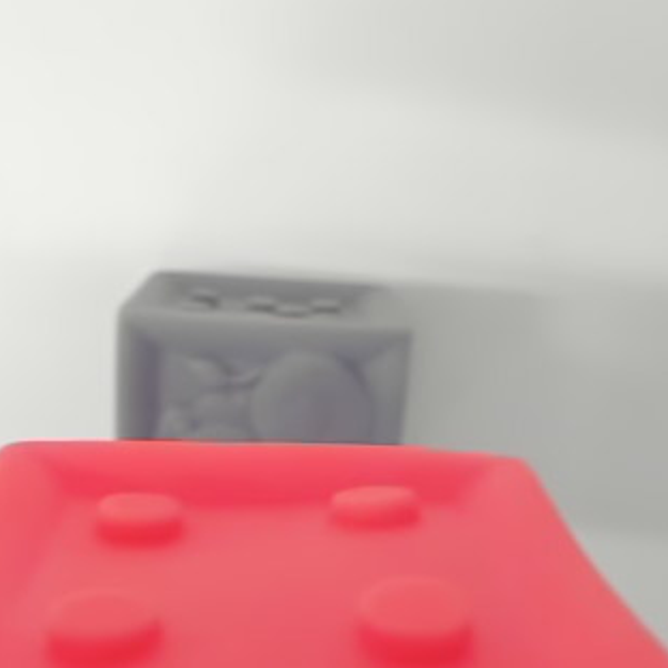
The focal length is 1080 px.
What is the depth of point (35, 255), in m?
0.241
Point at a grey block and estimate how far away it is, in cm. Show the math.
Pixel: (228, 356)
Edges: (118, 354), (407, 361)
Span in the image = sqrt((407 - 118)**2 + (361 - 354)**2) = 289 px
Actual span ~ 5.2 cm
Distance from the camera = focal length * actual span / span in the image = 1080 * 5.2 / 289 = 19.4 cm
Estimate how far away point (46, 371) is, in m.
0.248
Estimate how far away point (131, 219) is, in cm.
23.8
